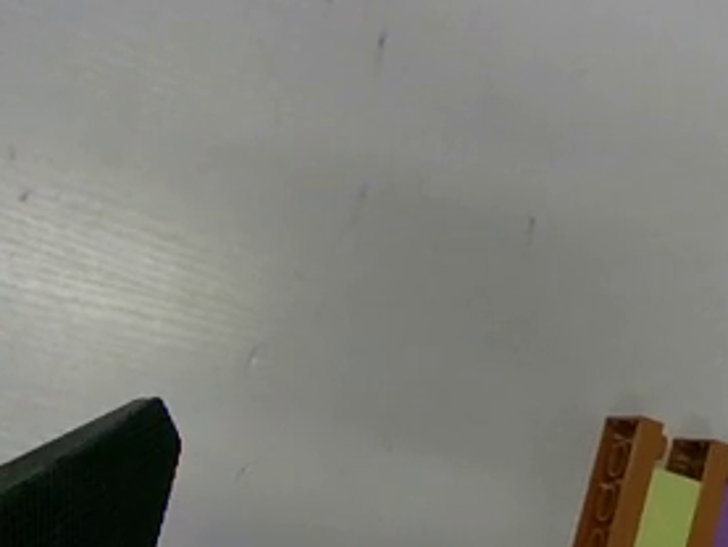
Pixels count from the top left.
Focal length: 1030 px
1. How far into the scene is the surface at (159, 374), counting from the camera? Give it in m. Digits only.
0.356
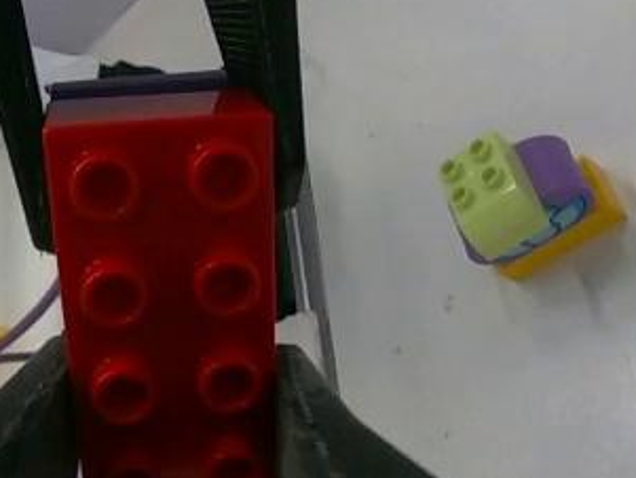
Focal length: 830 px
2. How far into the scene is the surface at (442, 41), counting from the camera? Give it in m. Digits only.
0.527
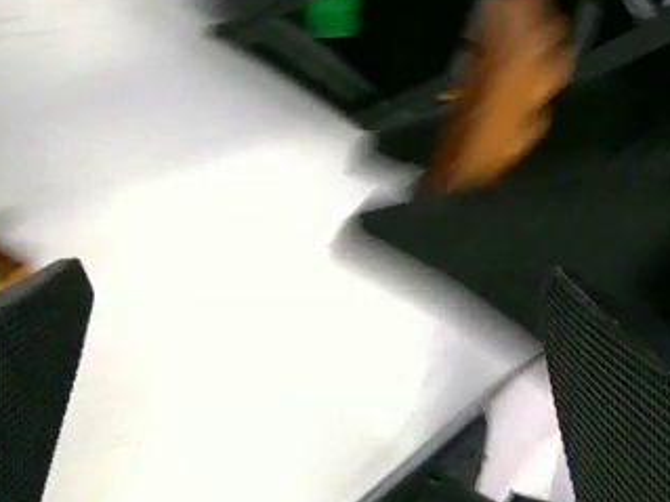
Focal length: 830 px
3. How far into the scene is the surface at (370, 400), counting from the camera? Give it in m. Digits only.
0.610
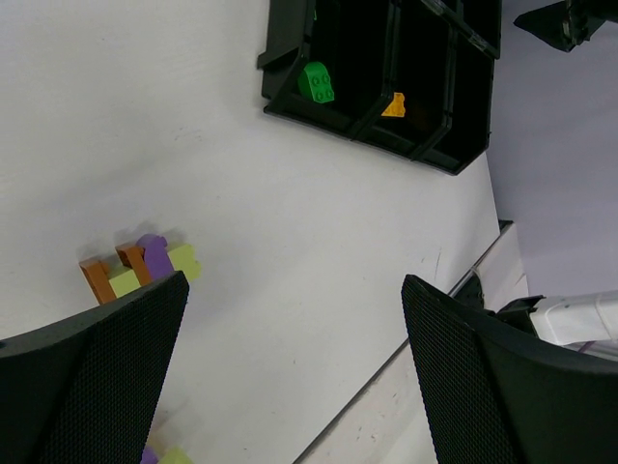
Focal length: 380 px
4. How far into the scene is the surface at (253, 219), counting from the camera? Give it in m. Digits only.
0.398
